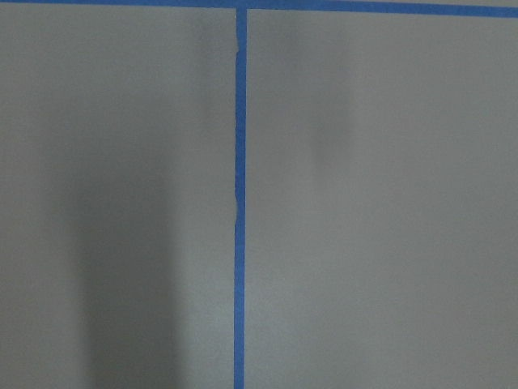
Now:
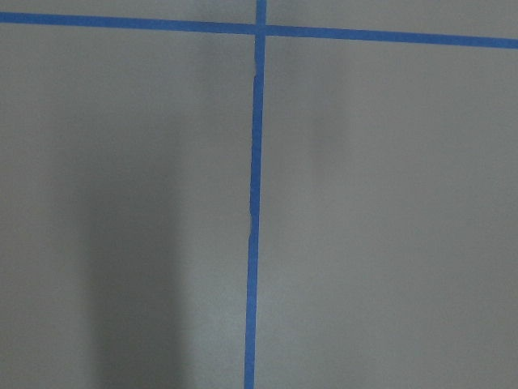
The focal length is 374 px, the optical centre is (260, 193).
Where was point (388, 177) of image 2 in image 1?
[380, 158]
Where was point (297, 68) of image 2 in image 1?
[282, 43]
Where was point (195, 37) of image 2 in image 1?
[172, 12]
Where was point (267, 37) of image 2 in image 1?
[249, 11]
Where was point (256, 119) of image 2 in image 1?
[240, 99]
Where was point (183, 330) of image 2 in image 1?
[169, 320]
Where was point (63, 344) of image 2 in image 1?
[46, 336]
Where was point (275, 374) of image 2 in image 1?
[265, 363]
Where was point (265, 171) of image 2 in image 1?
[251, 153]
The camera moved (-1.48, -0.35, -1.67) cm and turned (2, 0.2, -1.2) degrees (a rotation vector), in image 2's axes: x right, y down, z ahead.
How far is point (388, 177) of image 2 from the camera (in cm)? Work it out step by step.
Match in image 1: (380, 158)
Lens distortion: small
With the camera's turn undone = (380, 158) rotated by (-2, -0.2, 1.2) degrees = (379, 174)
Disparity in x = 379 - 388 = -9 px, too small to triangulate
Estimated depth ~ 37.9 cm
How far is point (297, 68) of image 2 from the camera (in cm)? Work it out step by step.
Match in image 1: (282, 43)
Lens distortion: small
With the camera's turn undone = (282, 43) rotated by (-2, -0.2, 1.2) degrees = (283, 58)
Disparity in x = 283 - 297 = -14 px
Pixels from centre = 283 - 260 = 23 px
Depth = (focal length * move right - pixels from centre * move ahead) / disparity = (374 * (-1.48) - 23 * (-1.67)) / (-14) = (-553.52 - (-38.41)) / (-14) = -515.11 / (-14) = 36.8 cm
